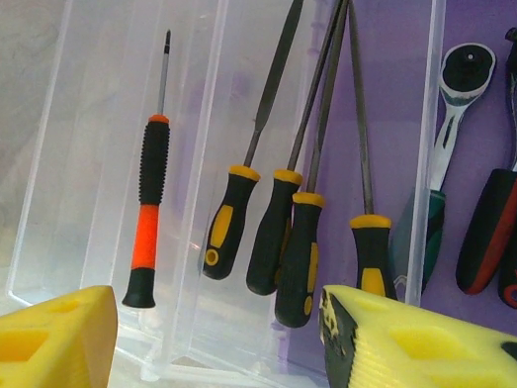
Prompt: how much distance between gripper fingers and the black-and-orange screwdriver at pixel <139, 296>
Use mm. Number only.
Response: 101

